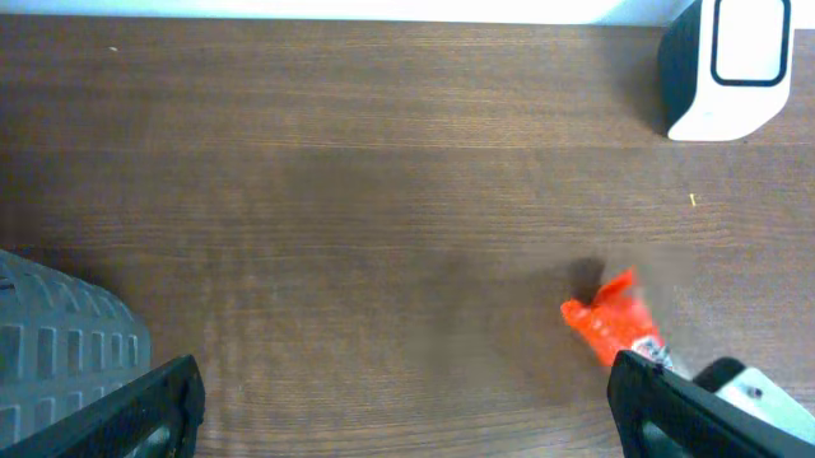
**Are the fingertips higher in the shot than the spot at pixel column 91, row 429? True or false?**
true

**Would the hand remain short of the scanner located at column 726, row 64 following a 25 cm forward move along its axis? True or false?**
true

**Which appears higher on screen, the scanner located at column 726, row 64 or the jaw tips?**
the scanner located at column 726, row 64

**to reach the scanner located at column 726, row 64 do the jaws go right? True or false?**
true

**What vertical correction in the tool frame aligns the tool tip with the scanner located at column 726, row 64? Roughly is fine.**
4 cm up

